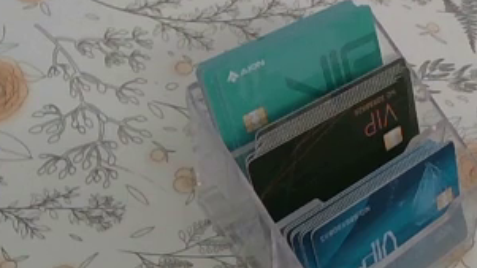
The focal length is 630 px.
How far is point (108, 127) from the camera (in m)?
0.308
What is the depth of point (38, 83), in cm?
31.2
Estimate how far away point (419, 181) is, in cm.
28.0
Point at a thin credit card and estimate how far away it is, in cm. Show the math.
Location: (276, 73)
Endpoints: (275, 32), (310, 101)
Size in the image = √((310 - 275)² + (101 - 32)²) = 77 px
Real size ≈ 3.4 cm
Distance = focal length · real size / size in the image = 630 · 3.4 / 77 = 27.8 cm
